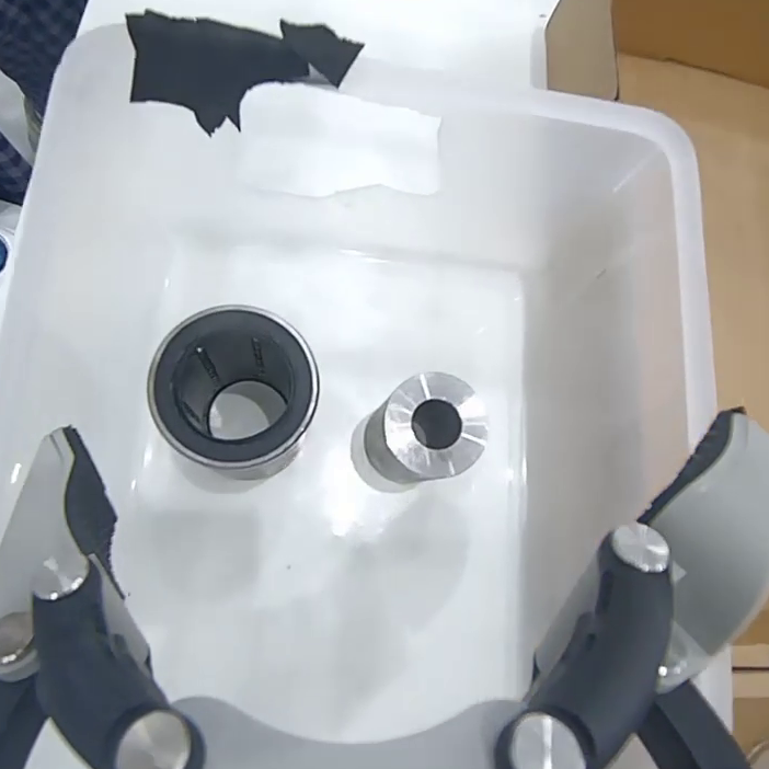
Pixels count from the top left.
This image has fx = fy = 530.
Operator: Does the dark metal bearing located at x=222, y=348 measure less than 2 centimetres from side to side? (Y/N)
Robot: N
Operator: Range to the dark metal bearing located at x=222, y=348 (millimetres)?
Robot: Roughly 178 millimetres from the viewpoint.
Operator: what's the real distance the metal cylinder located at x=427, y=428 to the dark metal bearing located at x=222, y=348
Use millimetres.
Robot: approx 76 millimetres
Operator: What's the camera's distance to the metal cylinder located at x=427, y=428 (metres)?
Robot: 0.186 metres or so.
